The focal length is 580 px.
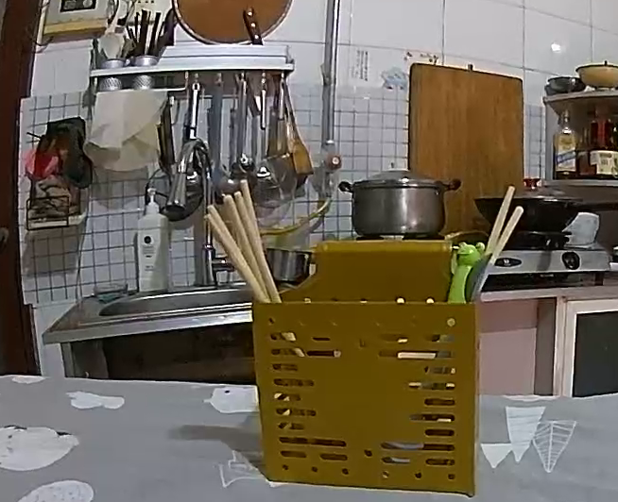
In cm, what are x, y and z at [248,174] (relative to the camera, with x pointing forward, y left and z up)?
(165.8, 17.9, 22.0)

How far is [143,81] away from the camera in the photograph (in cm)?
157.6

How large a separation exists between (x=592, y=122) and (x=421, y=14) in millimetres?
719

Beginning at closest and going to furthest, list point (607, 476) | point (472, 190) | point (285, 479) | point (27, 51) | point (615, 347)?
point (607, 476) < point (285, 479) < point (615, 347) < point (27, 51) < point (472, 190)

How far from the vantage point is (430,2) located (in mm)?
1867

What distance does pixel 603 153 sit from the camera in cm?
182.5

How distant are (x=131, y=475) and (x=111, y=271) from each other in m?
1.333

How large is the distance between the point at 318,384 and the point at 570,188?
183.1 centimetres

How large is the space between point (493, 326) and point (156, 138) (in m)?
1.039

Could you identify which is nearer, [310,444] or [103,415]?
[310,444]

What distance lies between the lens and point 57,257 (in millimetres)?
1630

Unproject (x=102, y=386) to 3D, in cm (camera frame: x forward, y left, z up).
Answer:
(64.8, 25.1, -14.4)

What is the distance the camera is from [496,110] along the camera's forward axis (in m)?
1.919

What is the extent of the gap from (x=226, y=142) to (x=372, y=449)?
4.648ft

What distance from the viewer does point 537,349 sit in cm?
141.9

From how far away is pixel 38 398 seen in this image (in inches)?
23.79

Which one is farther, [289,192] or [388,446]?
[289,192]

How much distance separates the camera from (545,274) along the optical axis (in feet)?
4.680

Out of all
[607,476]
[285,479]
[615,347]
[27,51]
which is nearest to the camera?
[607,476]

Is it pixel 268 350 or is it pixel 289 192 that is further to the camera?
pixel 289 192

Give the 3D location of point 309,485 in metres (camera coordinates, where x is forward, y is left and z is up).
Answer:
(0.387, 0.005, -0.162)

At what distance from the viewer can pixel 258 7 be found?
5.620 ft

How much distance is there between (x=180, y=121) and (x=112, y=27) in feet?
1.252
